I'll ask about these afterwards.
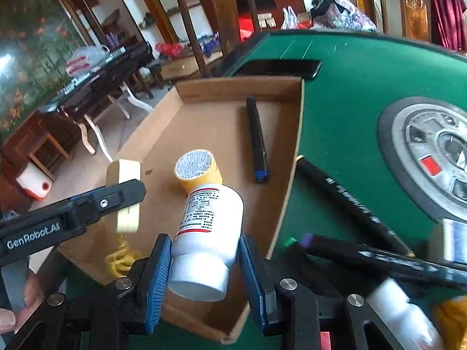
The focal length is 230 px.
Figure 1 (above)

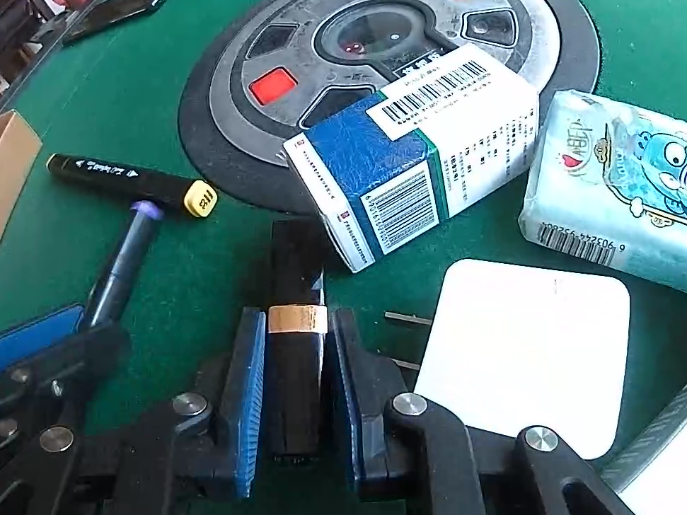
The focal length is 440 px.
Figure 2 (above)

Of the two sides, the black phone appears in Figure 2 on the left.
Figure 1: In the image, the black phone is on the right.
